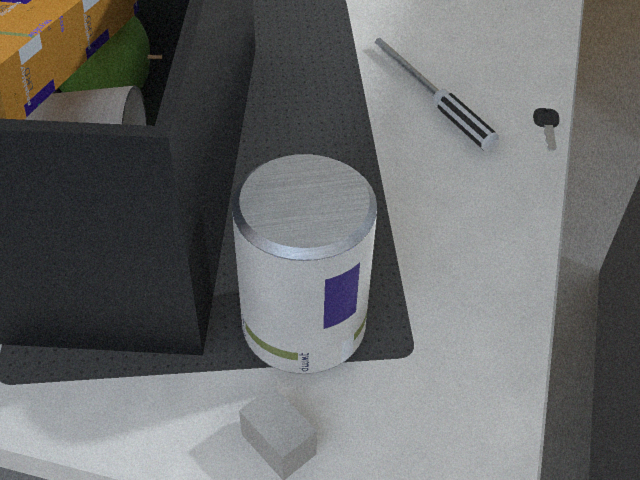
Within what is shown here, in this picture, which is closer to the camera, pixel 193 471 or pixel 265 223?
pixel 265 223

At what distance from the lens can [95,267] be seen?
433 millimetres

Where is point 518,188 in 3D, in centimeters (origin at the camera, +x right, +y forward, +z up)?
(14.0, 58.7, 3.6)

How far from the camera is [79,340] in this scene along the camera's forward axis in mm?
485

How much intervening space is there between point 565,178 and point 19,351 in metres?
0.38

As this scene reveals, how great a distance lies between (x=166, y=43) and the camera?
2.228ft

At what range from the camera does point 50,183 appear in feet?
1.27

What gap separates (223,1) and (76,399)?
0.25 meters

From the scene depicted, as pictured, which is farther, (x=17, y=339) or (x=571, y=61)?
(x=571, y=61)

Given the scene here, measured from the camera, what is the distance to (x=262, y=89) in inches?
25.73

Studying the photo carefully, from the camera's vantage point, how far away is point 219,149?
51.4 centimetres

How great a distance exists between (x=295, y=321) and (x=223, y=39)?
0.604ft

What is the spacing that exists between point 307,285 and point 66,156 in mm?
130

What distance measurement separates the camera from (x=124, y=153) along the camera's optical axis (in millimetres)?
371

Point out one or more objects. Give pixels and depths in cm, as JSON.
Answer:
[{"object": "screwdriver", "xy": [448, 104], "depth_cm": 62.4}, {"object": "block", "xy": [278, 432], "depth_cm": 42.9}]

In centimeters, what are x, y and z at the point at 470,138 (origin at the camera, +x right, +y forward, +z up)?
(11.2, 61.9, 7.5)

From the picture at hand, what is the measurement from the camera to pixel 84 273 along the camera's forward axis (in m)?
0.44

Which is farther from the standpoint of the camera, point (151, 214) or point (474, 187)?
point (474, 187)
